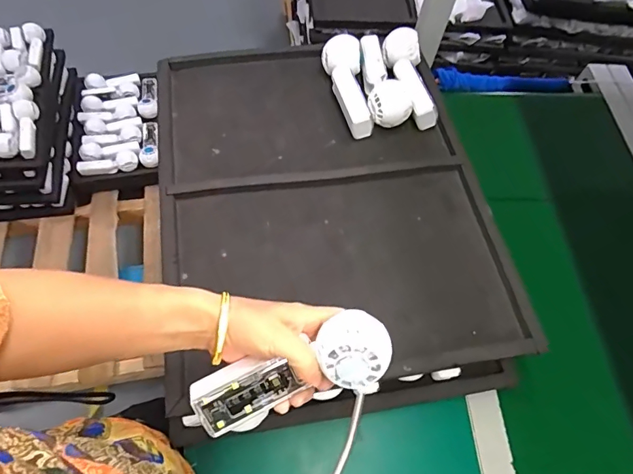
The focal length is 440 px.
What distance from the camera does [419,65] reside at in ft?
2.361

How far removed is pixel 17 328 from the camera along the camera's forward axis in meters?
0.308

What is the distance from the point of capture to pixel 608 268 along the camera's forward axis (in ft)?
4.213

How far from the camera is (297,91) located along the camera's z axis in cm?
69.0

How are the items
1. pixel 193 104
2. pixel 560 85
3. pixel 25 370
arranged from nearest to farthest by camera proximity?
1. pixel 25 370
2. pixel 193 104
3. pixel 560 85

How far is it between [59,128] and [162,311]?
1348 millimetres

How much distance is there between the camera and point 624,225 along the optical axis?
4.016 feet

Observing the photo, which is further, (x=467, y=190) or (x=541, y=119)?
(x=541, y=119)

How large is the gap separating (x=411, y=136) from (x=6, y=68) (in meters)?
1.322

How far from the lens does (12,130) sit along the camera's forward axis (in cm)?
122.9

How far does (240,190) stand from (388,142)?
229 millimetres

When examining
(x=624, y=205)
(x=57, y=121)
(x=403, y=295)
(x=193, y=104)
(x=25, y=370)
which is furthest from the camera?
(x=57, y=121)

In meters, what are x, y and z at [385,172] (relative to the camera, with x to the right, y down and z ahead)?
(0.097, -0.090, 0.613)

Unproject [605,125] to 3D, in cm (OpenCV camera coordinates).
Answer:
(60.2, -23.4, 91.1)

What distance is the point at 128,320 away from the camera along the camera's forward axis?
343 mm

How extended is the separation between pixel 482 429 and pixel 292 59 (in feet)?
2.055

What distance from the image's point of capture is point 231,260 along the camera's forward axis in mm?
534

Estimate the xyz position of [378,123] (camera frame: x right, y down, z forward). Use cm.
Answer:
(9.0, -16.7, 63.9)

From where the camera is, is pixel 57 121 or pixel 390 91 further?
pixel 57 121

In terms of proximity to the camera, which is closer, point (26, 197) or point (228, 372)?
point (228, 372)

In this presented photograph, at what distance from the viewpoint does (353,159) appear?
0.618m

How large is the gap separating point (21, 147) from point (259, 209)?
0.993 meters

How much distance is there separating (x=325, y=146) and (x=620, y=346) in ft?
3.786
